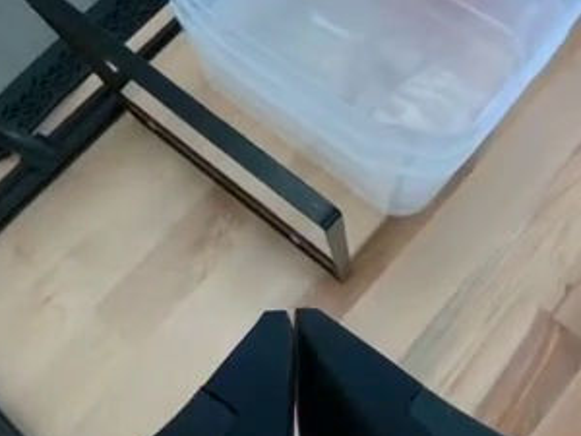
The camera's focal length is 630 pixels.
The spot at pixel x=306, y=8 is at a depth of 452 millimeters.
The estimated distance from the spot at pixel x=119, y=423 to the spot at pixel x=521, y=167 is 332 millimeters.
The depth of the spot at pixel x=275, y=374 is 78 millimeters.
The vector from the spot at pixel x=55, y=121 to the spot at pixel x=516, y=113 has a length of 347 millimeters.
